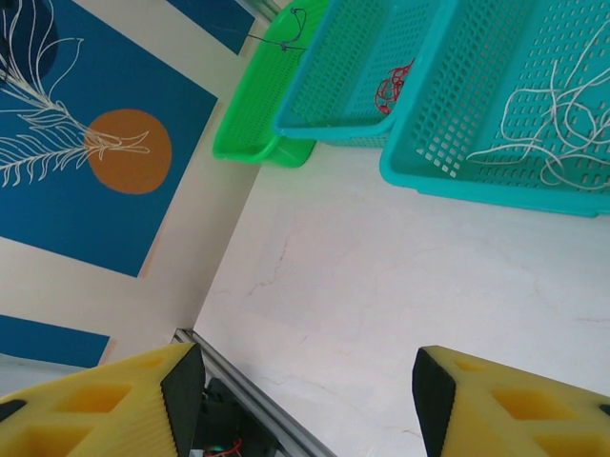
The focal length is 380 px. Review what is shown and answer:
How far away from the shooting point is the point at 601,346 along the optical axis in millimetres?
284

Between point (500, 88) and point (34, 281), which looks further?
point (34, 281)

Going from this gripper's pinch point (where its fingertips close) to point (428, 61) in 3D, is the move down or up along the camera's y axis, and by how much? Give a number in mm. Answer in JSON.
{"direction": "up", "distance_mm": 210}

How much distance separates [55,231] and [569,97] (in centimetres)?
76.8

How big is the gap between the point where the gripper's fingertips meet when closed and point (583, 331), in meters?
0.304

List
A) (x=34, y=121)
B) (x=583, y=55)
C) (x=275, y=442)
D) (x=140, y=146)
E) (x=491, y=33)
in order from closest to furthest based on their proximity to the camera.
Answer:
(x=583, y=55)
(x=491, y=33)
(x=275, y=442)
(x=34, y=121)
(x=140, y=146)

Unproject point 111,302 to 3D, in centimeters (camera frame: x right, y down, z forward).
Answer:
(-37.0, 14.3, 72.0)

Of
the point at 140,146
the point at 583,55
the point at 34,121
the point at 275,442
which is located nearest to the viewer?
the point at 583,55

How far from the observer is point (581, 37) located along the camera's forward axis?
38.3cm

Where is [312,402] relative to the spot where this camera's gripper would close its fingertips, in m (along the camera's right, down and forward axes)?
(0.010, 0.184, 0.373)

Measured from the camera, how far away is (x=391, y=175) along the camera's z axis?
37.0 centimetres

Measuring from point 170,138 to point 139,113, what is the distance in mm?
71

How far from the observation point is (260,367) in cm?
56.5

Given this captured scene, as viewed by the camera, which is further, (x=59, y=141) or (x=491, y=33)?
(x=59, y=141)

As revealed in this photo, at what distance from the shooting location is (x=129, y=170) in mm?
712

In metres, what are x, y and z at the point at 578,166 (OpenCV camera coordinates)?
(0.252, -0.057, 0.340)

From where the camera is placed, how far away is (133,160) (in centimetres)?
71.6

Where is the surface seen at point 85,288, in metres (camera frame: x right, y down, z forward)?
(-0.405, 0.112, 0.691)

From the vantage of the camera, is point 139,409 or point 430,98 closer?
point 139,409

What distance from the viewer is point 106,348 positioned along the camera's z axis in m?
0.724

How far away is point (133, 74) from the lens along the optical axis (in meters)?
0.699

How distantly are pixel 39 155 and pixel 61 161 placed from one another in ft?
0.105

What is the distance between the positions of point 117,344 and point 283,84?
654 millimetres

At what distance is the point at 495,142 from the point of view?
408 millimetres

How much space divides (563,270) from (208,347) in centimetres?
57.7

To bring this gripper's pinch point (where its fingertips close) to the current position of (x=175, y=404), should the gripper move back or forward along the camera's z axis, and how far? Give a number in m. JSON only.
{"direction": "back", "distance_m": 0.017}

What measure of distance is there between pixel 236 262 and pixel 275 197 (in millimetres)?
148
